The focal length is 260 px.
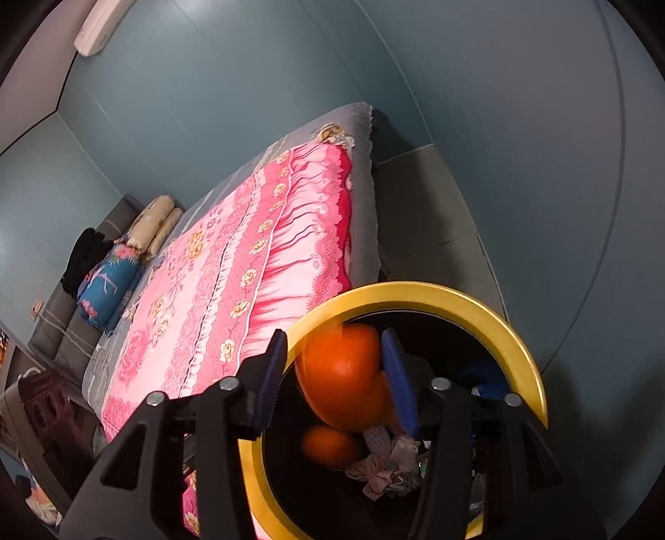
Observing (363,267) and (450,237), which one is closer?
(363,267)

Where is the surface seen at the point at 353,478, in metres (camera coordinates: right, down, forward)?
(0.026, 0.283, 0.259)

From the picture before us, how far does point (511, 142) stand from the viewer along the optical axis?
250mm

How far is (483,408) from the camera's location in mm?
65

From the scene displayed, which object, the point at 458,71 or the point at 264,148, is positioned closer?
the point at 458,71

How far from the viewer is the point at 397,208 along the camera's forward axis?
1.191m

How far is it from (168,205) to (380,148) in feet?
5.859

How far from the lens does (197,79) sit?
45.91 inches

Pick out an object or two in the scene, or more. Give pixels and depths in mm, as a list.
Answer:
- orange peel (343, 374): 224 mm
- gold-rimmed bin (515, 345): 139 mm

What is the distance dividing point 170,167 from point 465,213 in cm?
216.3

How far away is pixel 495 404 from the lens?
0.066 meters

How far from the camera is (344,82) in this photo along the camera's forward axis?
3.906ft

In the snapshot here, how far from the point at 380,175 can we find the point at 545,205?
1.344 m

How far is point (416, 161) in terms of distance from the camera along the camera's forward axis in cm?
138.2

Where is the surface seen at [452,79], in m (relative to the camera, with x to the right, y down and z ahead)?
(0.233, -0.374, 0.357)

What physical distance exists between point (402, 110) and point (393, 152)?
0.999ft

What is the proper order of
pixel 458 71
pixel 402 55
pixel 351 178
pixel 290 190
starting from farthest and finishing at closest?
pixel 402 55 → pixel 290 190 → pixel 351 178 → pixel 458 71

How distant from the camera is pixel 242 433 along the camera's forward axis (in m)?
0.064
